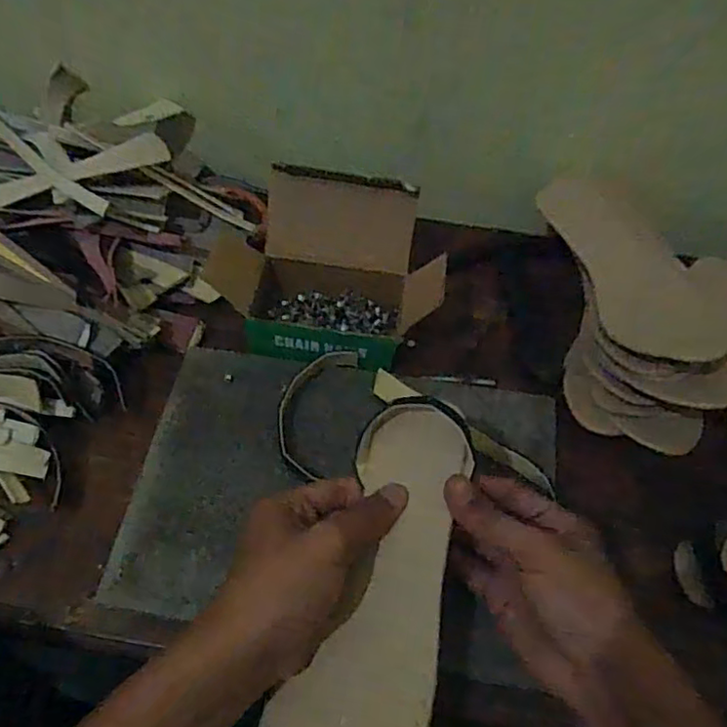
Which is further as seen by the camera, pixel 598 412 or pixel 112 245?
pixel 112 245

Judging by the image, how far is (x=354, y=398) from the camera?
1.572 ft

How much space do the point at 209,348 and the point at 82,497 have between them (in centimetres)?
15.3

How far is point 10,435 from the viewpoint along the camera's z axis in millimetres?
418

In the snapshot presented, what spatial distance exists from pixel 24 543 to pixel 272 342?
23.5cm

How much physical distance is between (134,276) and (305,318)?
14.9cm

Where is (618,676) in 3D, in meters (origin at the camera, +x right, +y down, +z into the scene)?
(0.121, 0.151, 0.289)

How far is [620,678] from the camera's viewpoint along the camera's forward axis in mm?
289

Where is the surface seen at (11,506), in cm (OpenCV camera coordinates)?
(-25.0, 10.2, 41.9)

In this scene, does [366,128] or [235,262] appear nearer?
[235,262]

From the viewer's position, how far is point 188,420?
45.9cm

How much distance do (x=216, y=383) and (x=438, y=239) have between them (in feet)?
0.835

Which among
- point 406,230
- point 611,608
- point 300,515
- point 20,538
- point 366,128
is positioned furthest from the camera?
point 366,128

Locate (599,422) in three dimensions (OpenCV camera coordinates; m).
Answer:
(0.172, 0.046, 0.467)

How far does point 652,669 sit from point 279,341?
0.341m

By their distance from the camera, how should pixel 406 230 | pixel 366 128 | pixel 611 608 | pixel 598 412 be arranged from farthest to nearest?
pixel 366 128 > pixel 406 230 > pixel 598 412 > pixel 611 608

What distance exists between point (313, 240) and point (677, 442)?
322 millimetres

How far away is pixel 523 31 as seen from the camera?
571 mm

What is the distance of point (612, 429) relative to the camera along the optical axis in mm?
463

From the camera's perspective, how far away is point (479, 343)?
550 millimetres

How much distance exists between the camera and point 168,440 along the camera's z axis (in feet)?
1.470

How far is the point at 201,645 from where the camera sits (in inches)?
10.63

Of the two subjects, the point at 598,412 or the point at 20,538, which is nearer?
the point at 20,538
